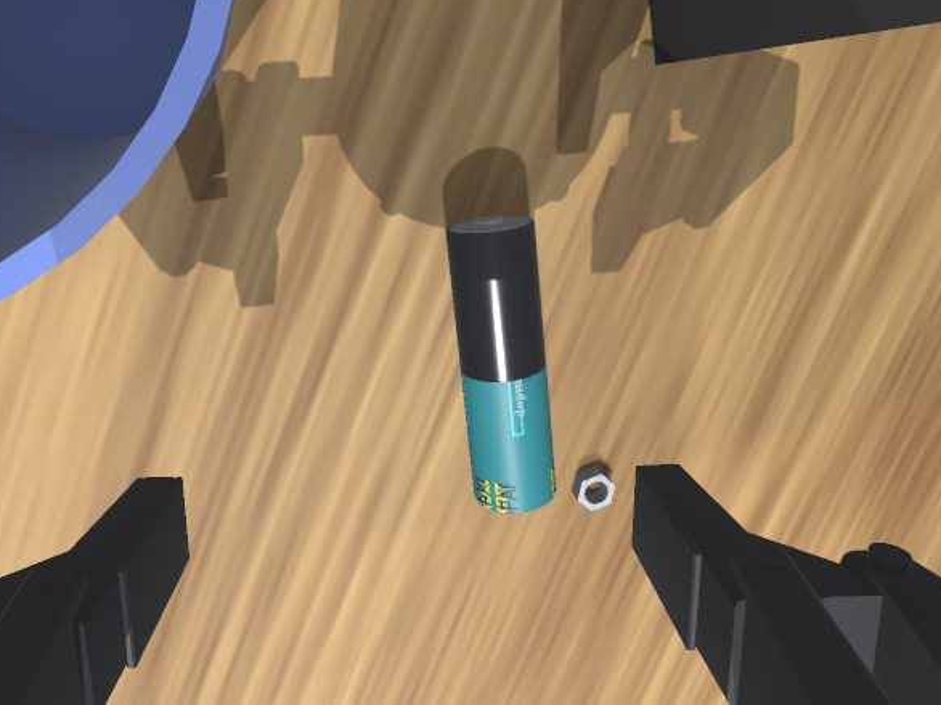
Prompt: Would you say the spot at pixel <622, 697> is left or right of the gripper?
Response: Right.

Prompt: Which way, and how far, should the hand shift sideways to be centered on the cup?
Response: Left by 8.2 centimeters.

Prompt: The gripper should point straight at the battery. How far must it move in each in-plane direction?
Response: Right by 2.2 centimeters / up by 0.8 centimeters.

Prompt: The nut: left or right of the hand?
Response: Right.

